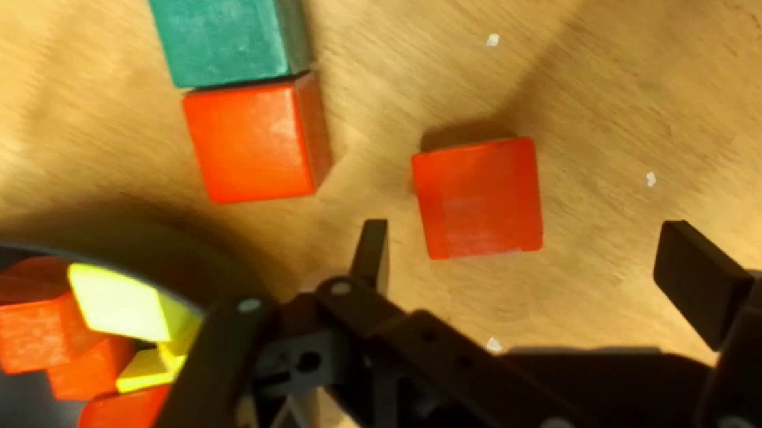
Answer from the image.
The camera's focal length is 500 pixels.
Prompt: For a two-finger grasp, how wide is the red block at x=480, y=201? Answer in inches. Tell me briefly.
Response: Looks like 1.6 in.

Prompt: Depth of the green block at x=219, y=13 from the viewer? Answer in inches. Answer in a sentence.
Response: It's about 5.8 in away.

